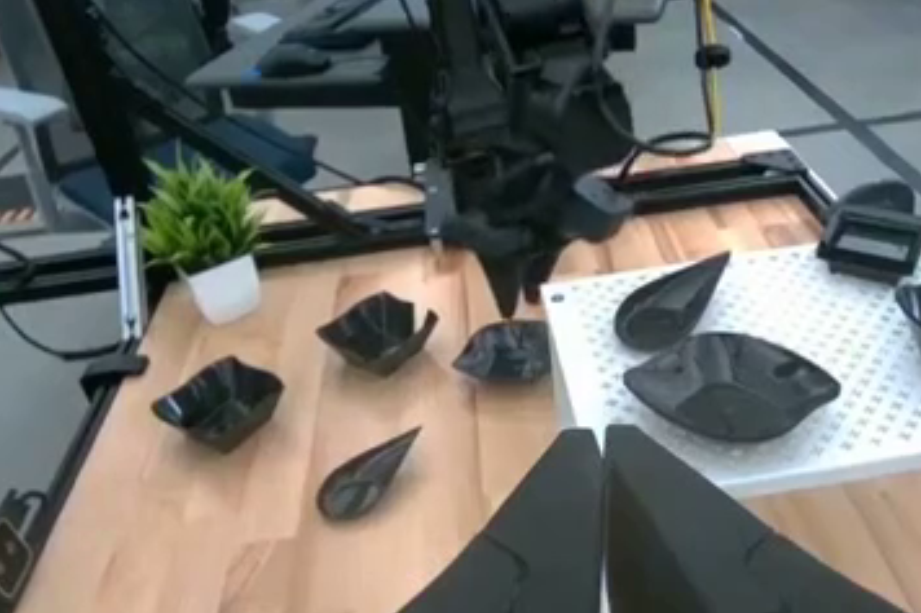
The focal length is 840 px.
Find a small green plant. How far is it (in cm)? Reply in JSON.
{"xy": [200, 213], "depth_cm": 78.6}
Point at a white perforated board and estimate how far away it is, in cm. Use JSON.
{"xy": [906, 425], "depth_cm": 44.6}
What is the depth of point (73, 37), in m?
0.77
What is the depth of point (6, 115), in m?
1.69
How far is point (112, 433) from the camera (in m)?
0.72
